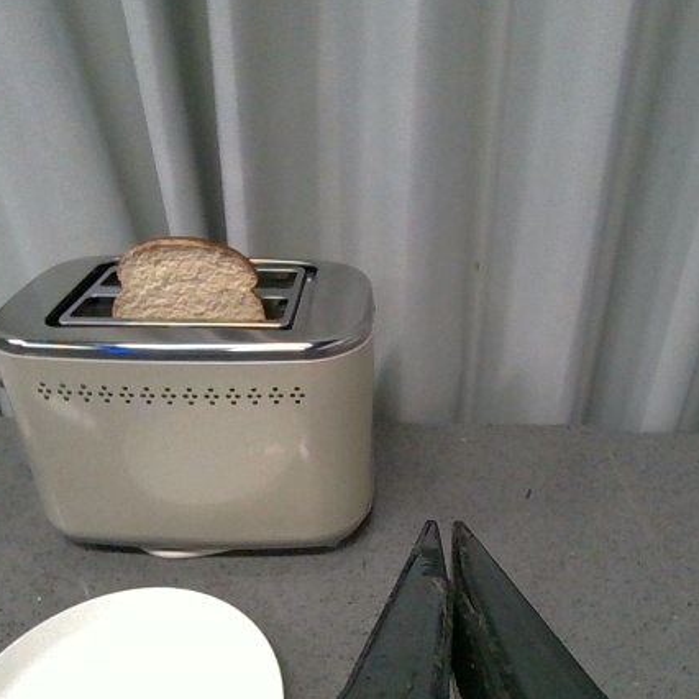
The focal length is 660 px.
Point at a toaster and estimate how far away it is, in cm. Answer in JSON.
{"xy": [181, 440], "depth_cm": 42.6}
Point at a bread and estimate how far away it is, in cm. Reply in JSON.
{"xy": [178, 278], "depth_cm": 43.3}
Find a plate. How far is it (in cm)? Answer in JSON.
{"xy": [140, 680], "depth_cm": 39.8}
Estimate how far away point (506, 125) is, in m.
0.557
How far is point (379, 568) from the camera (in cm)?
48.3
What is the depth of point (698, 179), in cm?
53.9
